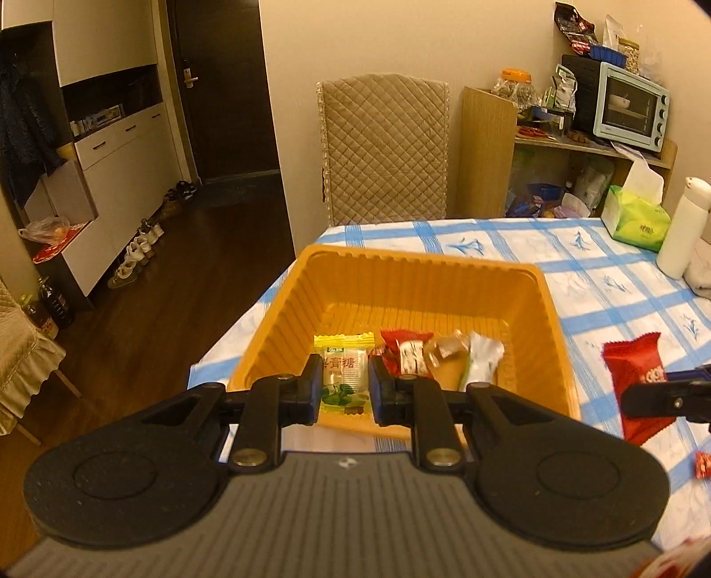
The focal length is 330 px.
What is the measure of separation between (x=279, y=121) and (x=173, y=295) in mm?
1078

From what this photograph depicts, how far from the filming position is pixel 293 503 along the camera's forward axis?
0.155 ft

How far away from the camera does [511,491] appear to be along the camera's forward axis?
4.5 cm

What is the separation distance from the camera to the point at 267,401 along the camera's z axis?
0.087 metres

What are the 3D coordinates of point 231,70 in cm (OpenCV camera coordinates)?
(-96.9, -176.3, 223.6)

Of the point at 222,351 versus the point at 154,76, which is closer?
the point at 222,351

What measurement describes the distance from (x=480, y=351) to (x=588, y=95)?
118.2 cm

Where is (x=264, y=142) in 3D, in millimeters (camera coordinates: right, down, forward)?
(-723, -1205, 2641)

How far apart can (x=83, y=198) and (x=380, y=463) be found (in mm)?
2148

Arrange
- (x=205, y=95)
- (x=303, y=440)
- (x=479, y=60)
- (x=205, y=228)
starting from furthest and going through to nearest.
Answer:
(x=205, y=95)
(x=205, y=228)
(x=479, y=60)
(x=303, y=440)

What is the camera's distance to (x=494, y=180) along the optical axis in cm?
97.5

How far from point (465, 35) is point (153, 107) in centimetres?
234.7

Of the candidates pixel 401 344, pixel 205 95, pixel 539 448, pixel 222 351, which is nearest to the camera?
pixel 539 448

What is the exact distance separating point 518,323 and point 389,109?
2.833 feet

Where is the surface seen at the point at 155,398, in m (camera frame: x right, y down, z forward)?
(-0.781, 0.476, 1.125)

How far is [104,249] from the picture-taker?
1.642 metres

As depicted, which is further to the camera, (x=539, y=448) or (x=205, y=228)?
(x=205, y=228)

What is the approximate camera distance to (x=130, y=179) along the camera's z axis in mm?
1882

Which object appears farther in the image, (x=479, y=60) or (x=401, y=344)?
(x=479, y=60)

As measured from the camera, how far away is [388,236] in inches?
19.86

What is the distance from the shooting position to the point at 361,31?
3.064 feet

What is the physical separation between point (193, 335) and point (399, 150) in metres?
1.166

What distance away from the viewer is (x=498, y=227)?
51.4 centimetres
